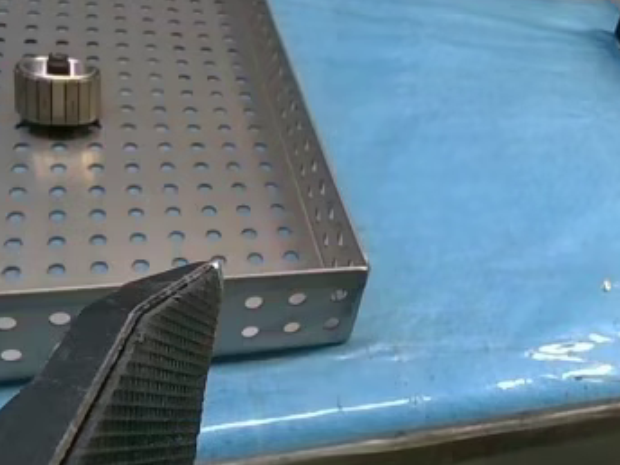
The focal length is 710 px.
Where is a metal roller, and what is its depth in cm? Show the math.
Position in the image: (56, 85)
Opposite edges: (57, 53), (57, 127)
Apparent size = 127 - 53 = 74 px
Physical size ~ 3.1 cm
Distance from the camera = focal length * physical size / apparent size = 710 * 3.1 / 74 = 29.7 cm
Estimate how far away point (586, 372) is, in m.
0.28
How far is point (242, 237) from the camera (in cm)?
29.2
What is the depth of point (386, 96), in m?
0.39
